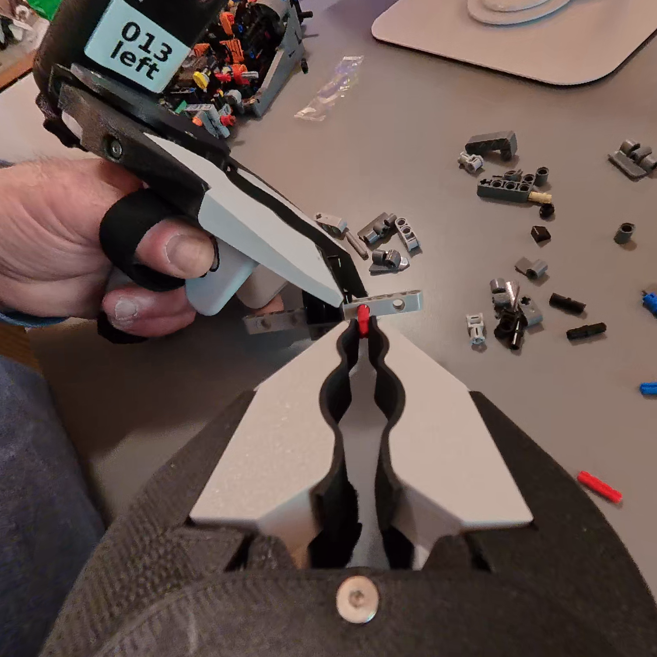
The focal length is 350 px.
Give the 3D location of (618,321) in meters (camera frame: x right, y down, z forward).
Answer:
(0.140, -0.003, 0.157)

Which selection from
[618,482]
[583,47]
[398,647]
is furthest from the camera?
[583,47]

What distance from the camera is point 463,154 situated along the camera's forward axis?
233mm

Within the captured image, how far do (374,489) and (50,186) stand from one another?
18.8cm

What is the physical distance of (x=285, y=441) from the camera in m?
0.08

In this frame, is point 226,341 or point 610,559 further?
point 226,341

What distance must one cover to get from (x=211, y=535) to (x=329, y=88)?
14.29 inches

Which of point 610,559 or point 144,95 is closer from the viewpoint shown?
point 610,559

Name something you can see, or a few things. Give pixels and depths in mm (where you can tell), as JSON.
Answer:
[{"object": "light grey holed beam", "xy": [385, 301], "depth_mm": 154}, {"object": "clear plastic bag", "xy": [333, 86]}, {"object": "lone red pin", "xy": [599, 486], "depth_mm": 124}, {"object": "grey bench", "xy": [555, 409], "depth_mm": 147}, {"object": "short red pin", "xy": [363, 320]}]

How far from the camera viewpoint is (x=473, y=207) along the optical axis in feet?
0.72

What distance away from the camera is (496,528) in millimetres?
57

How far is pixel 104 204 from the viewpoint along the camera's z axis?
0.534ft

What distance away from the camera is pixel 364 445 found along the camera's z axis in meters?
0.17

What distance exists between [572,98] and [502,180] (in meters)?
0.09

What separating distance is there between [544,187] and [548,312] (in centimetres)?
8.7

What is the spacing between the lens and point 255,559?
0.06m

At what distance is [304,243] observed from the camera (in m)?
0.15

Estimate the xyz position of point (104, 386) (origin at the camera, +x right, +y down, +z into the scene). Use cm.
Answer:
(-14.1, 3.9, 24.1)
